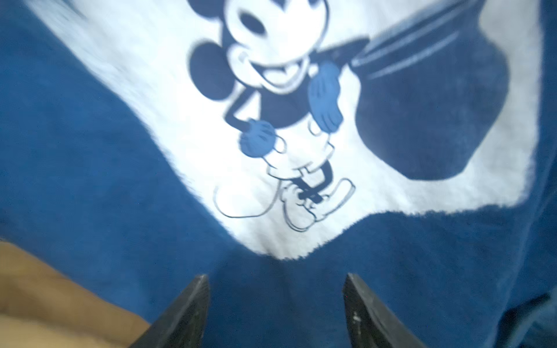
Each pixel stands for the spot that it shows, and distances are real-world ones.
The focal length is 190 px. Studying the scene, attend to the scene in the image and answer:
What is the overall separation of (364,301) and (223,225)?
122 mm

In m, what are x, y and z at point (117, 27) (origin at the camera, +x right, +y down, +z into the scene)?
(-0.099, -0.085, 0.120)

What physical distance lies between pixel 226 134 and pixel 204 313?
0.113m

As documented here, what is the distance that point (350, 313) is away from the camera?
0.286 feet

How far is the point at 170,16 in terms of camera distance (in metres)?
0.129

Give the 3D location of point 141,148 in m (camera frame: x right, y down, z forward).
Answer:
(-0.100, -0.018, 0.144)

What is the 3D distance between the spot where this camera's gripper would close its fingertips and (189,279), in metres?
0.097

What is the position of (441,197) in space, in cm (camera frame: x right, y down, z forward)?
(13.3, 1.8, 15.7)

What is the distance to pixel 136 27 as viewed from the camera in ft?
0.406

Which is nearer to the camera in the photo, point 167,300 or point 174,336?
point 174,336

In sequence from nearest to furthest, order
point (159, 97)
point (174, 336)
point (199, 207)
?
point (174, 336) < point (159, 97) < point (199, 207)

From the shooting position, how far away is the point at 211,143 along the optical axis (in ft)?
0.511

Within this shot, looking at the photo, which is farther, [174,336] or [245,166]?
[245,166]

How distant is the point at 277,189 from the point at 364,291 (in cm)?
10.1

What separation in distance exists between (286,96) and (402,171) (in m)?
0.114

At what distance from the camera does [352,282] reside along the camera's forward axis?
86 millimetres

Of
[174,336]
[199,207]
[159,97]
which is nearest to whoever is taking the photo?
[174,336]

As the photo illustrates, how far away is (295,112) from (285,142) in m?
0.025

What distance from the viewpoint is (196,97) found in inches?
5.80

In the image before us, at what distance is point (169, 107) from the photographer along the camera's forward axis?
14.3 cm

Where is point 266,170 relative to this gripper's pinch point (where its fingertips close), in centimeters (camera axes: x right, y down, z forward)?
(-0.8, -5.3, 6.8)

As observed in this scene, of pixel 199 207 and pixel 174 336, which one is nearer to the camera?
pixel 174 336

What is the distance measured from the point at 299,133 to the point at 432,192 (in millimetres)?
117

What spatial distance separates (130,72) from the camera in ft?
0.425

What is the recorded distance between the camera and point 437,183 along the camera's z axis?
6.11 inches

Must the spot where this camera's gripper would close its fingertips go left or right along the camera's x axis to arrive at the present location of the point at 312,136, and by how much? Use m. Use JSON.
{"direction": "right", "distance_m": 0.030}

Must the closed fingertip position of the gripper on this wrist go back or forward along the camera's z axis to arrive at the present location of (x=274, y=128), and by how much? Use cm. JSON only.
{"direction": "forward", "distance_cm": 6.4}
